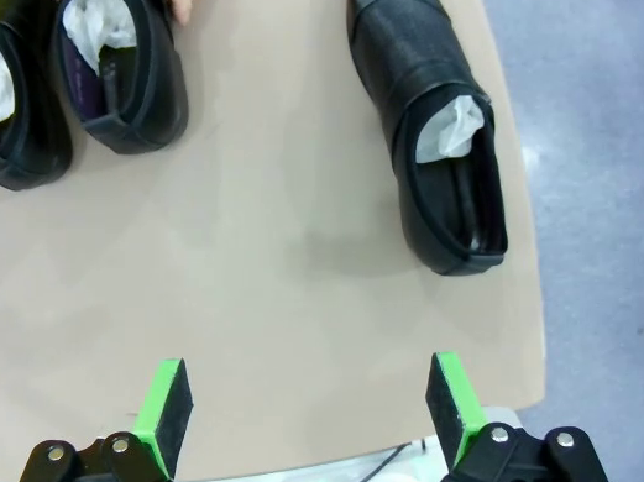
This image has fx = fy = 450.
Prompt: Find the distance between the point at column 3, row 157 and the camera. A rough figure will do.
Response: 10 inches

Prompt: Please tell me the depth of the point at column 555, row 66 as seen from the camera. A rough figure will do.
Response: 49 inches

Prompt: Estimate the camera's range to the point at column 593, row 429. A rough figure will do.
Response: 56 inches

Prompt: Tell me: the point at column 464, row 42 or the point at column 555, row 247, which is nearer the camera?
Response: the point at column 464, row 42

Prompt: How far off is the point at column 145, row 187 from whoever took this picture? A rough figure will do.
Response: 14 inches

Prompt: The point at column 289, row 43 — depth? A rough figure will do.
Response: 14 inches

